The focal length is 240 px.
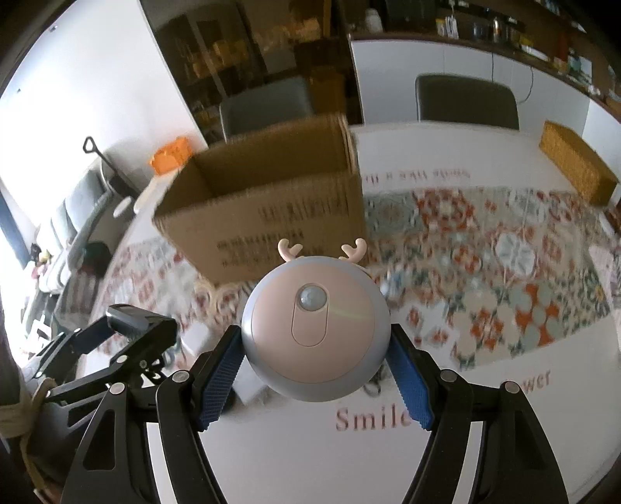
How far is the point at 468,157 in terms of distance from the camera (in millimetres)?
400

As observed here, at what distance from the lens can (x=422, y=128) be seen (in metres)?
0.50

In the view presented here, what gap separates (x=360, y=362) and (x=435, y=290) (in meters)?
0.22

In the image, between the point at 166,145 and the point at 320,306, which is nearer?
the point at 320,306

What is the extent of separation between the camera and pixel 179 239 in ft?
0.82

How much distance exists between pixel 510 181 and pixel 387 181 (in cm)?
27.2

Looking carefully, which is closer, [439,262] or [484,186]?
[439,262]

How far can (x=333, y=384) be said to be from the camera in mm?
89

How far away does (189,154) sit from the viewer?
139.7cm

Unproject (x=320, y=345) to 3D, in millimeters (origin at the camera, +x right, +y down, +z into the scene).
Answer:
(3, 31, 91)

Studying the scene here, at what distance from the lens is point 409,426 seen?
0.19 meters

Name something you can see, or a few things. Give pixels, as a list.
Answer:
- bike light (136,329)

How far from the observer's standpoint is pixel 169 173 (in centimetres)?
132.8

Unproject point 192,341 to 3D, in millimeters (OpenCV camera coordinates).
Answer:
(-157, 96, 269)

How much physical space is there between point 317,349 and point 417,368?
39mm

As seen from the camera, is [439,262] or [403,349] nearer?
[403,349]

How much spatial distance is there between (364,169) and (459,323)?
0.33 meters

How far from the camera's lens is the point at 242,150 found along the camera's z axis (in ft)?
1.04
